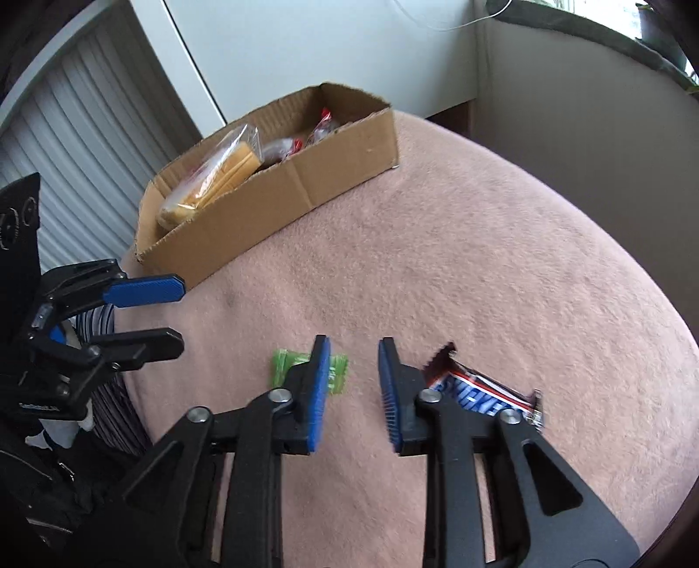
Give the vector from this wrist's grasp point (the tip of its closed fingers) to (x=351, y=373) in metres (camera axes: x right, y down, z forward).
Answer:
(-0.001, 0.022, 0.025)

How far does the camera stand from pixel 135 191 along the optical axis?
38.3 centimetres

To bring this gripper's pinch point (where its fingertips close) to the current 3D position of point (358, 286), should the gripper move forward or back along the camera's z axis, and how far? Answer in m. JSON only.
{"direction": "forward", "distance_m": 0.058}

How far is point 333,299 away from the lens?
185mm

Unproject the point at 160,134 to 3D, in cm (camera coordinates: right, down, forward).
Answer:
(-34.7, -26.0, 34.9)

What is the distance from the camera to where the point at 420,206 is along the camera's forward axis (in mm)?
215

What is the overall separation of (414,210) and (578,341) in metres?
0.164

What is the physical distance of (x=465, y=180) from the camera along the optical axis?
22.1 centimetres

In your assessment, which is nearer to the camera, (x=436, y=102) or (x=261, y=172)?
(x=261, y=172)

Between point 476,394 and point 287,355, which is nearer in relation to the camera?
point 476,394

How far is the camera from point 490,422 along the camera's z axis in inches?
2.58

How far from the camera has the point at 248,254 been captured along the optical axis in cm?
22.5

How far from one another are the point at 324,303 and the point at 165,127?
45.9 centimetres

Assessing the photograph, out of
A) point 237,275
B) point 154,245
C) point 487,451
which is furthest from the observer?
point 237,275

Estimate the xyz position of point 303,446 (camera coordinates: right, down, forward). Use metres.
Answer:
(-0.013, 0.047, 0.064)

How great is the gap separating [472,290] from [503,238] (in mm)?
54

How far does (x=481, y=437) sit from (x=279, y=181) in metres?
0.194

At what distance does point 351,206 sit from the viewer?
0.230 metres

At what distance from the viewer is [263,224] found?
0.682 ft

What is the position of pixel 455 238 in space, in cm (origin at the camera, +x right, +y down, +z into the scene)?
(7.8, -2.8, 19.1)

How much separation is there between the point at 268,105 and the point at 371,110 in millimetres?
136

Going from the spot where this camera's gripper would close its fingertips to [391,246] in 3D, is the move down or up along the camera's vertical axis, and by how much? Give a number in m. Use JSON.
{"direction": "up", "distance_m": 0.059}

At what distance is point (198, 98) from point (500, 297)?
0.410m

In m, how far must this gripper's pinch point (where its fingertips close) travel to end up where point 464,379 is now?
0.064

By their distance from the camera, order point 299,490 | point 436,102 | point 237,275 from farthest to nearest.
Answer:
point 436,102 → point 237,275 → point 299,490

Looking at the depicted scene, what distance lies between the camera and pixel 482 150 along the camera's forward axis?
0.787 ft

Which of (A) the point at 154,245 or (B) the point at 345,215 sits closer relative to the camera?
(A) the point at 154,245
